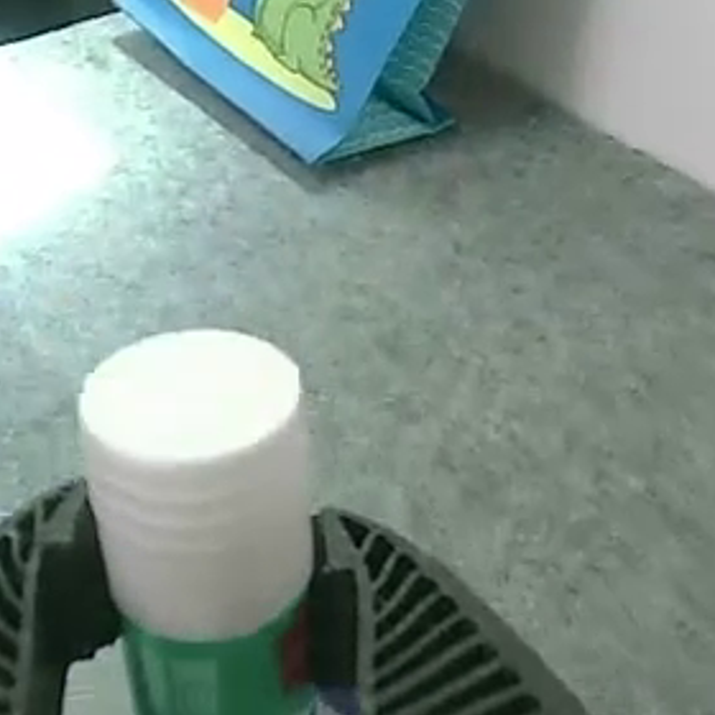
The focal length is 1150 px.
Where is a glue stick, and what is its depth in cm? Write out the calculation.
Position in the image: (192, 414)
Endpoints: (123, 638), (303, 620)
Apparent size = sqrt((303 - 123)**2 + (638 - 620)**2) = 181 px
True size ~ 1.9 cm
Distance from the camera = focal length * true size / apparent size = 1150 * 1.9 / 181 = 12.1 cm
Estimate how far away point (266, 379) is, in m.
0.115
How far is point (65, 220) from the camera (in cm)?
49.6
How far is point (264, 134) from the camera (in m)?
0.551
